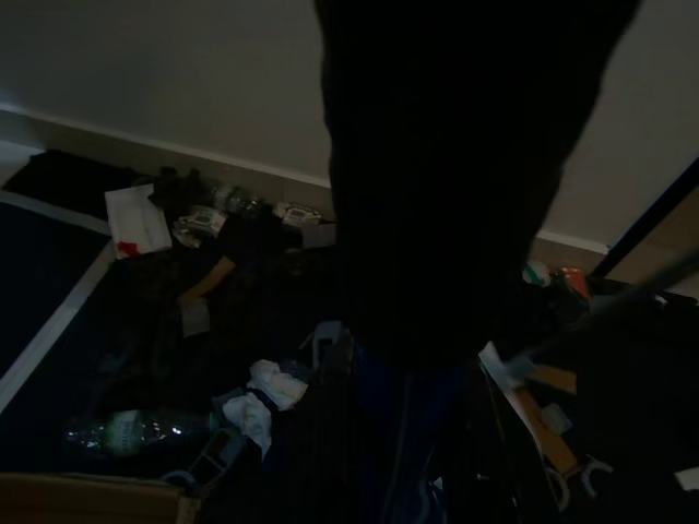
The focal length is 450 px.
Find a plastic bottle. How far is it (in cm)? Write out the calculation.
Pixel: (125, 433)
Opposite edges: (63, 435), (214, 430)
Span in the image = sqrt((214 - 63)^2 + (435 - 430)^2) = 151 px
Real span ≈ 20.0 cm
Depth = focal length * real span / span in the image = 450 * 20.0 / 151 = 59.6 cm
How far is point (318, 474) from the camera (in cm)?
6.3
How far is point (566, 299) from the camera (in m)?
0.749
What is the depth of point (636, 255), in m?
0.860
